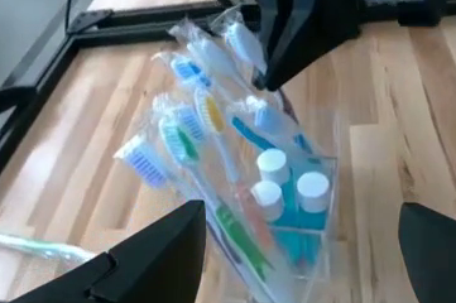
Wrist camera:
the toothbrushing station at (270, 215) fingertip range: 19 cm
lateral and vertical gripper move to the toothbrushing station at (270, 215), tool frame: left 1 cm, then down 8 cm
